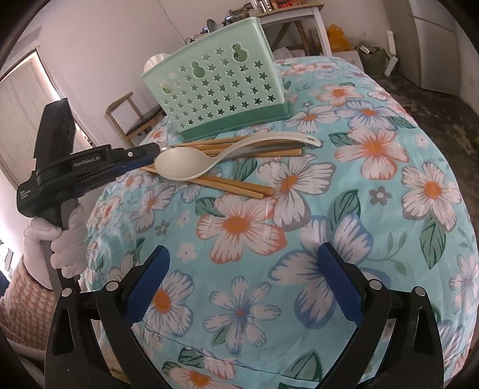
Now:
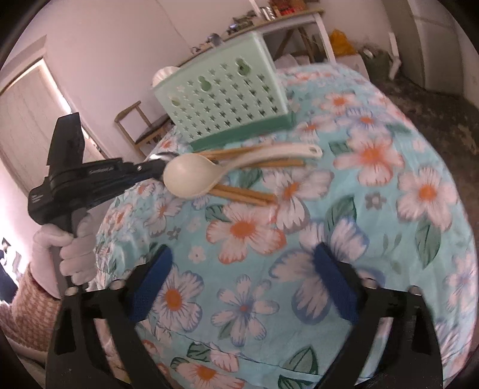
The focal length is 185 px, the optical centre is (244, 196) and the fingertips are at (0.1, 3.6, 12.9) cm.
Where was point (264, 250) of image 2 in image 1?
[262, 249]
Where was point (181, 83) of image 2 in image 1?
[173, 69]
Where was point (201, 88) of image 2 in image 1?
[194, 74]
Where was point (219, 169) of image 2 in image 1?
[210, 159]
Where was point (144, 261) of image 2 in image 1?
[133, 259]
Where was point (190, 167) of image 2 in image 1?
[180, 157]
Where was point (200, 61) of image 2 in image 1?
[194, 46]
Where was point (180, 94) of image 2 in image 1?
[171, 81]
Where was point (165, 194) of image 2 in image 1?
[153, 187]
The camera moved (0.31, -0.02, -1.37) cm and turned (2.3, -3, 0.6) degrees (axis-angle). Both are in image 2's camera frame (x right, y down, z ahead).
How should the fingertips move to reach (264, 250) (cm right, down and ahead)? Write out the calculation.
Same point in image 1: (262, 249)
Lens distortion: small
Corrected for the turn = (262, 249) rotated by (-2.3, 3, -0.6) degrees = (273, 257)
Disparity in x = 273 - 264 = 9 px, too small to triangulate
Depth ≈ 13.0 cm
Right of the camera = (x - centre x) · depth / focal length = (264 - 244) · 13.0 / 185 = 1.4 cm
Down from the camera = (y - centre y) · depth / focal length = (250 - 196) · 13.0 / 185 = 3.8 cm
From the fingertips = (right, down, depth) - fingertips = (1.4, 3.8, 13.0) - (0.1, 3.6, 12.9) = (1.3, 0.2, 0.1) cm
Would the fingertips close on that exact spot? yes
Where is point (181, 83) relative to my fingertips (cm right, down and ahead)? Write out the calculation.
Same point in image 1: (173, 69)
Lens distortion: too large to triangulate
Depth ≈ 21.3 cm
Right of the camera ≈ -9.0 cm
Down from the camera ≈ -16.1 cm
From the fingertips = (right, down, depth) - fingertips = (-9.0, -16.1, 21.3) - (0.1, 3.6, 12.9) = (-9.1, -19.7, 8.4) cm
Would the fingertips close on that exact spot? no
